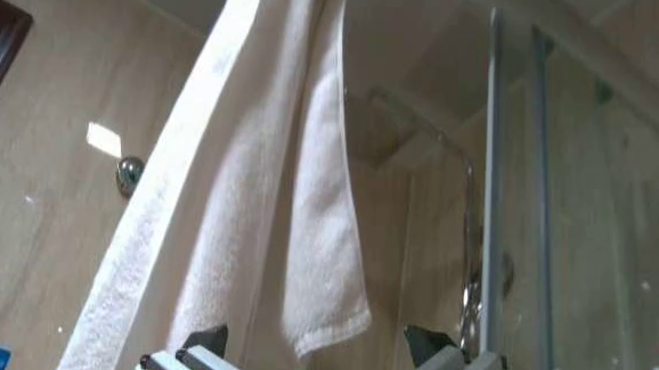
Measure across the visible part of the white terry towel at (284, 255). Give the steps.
Real size ≈ 26.2 cm
Opposite edges: (136, 191), (364, 290)
Size in the image = sqrt((364 - 136)^2 + (290 - 191)^2) = 249 px
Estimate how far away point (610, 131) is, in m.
0.631
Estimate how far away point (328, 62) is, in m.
0.544
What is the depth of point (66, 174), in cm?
104.2
